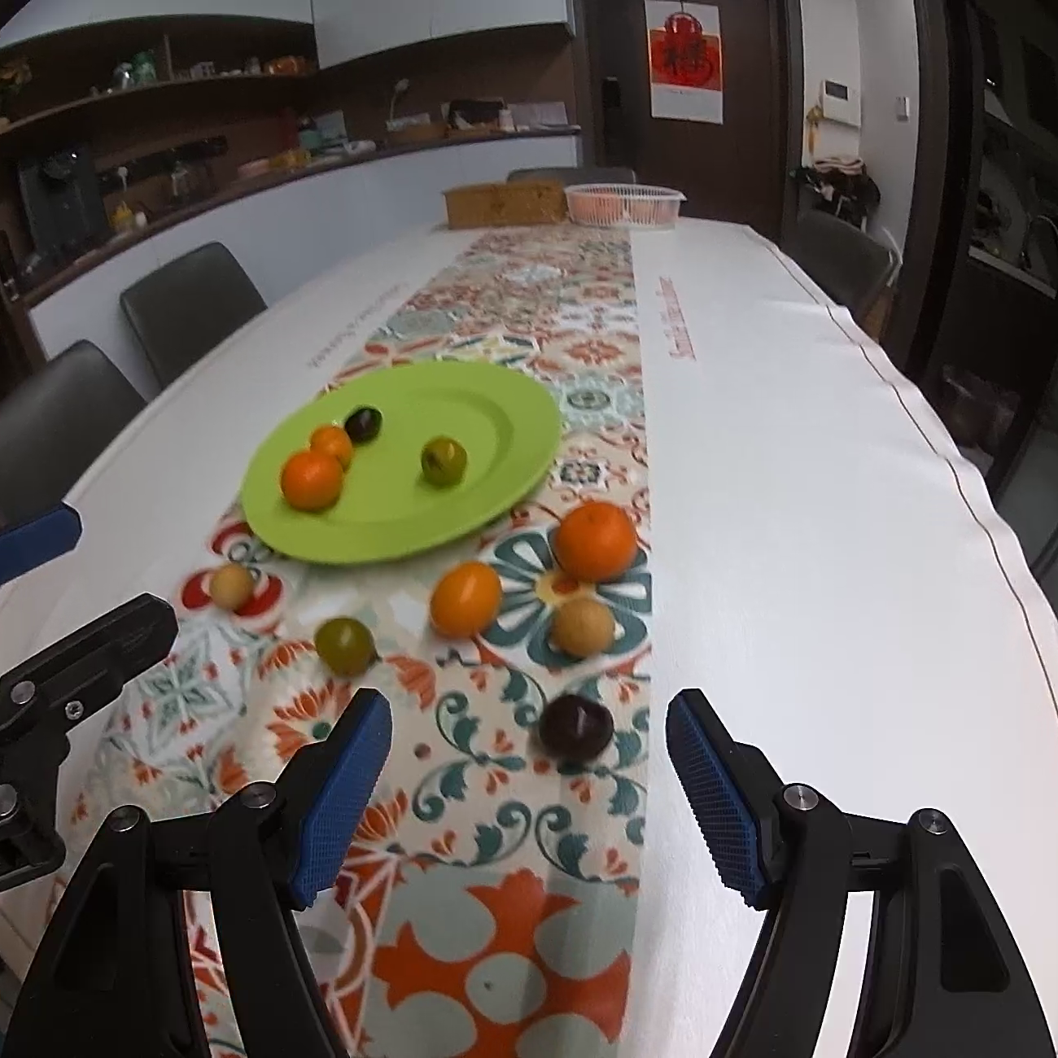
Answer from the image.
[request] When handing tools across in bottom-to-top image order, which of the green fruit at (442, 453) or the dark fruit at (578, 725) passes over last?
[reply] The green fruit
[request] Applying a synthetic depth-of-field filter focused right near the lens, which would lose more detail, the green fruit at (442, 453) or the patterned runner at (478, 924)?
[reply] The green fruit
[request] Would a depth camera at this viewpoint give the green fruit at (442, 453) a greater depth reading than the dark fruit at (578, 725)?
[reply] Yes
